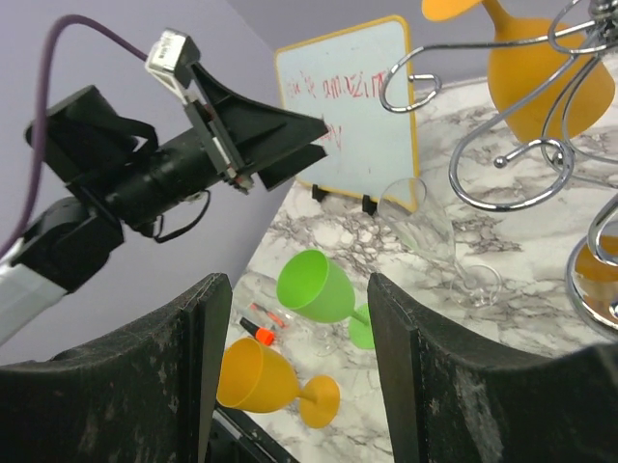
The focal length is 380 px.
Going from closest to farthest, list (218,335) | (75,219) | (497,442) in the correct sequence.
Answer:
(497,442), (218,335), (75,219)

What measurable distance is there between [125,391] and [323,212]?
0.727 metres

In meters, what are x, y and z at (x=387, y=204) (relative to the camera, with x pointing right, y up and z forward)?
(0.079, 0.031, 0.393)

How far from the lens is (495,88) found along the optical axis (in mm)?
321

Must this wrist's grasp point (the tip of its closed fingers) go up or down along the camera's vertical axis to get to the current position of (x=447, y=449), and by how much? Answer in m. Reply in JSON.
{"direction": "down", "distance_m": 0.019}

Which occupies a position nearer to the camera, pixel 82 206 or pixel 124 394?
pixel 124 394

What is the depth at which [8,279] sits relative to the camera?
31.8 centimetres

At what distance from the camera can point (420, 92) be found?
30.98 inches

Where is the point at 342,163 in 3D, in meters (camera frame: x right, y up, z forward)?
(0.057, 0.132, 0.707)

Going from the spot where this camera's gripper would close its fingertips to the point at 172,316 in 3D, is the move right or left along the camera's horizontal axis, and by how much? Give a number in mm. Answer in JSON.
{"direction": "left", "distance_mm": 30}

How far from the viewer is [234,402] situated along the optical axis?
452mm

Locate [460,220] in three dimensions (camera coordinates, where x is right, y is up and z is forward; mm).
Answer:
(222, 21, 567)

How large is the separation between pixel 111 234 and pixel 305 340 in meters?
0.387

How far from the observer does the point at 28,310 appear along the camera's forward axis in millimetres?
338

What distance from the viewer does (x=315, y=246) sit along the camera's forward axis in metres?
0.748

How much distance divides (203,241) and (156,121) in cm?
26.5

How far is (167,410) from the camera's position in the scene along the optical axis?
0.278 feet

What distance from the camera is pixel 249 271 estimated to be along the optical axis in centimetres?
84.6

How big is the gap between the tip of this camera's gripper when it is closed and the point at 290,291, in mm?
352

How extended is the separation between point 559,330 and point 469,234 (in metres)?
0.175

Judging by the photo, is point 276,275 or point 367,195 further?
point 276,275

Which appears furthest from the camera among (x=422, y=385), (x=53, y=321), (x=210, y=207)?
(x=210, y=207)

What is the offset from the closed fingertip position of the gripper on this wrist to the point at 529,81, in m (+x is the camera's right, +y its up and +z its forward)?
(0.176, 0.139, 0.143)

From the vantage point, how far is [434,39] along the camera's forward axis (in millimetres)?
674

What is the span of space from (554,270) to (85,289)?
75.2 cm

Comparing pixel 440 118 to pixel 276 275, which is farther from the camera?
pixel 276 275

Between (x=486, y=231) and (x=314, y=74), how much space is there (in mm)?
400
